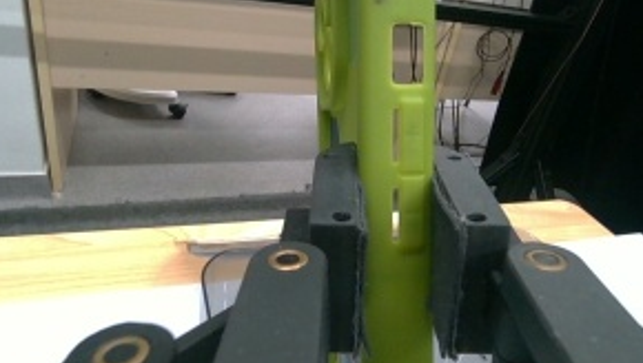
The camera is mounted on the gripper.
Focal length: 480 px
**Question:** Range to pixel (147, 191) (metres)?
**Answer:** 1.51 meters

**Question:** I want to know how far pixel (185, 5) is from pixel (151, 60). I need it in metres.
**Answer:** 0.18 meters

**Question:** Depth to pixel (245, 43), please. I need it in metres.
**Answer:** 1.36 meters

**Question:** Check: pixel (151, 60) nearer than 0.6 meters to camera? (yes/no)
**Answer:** No

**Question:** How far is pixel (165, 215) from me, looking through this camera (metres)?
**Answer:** 1.43 meters

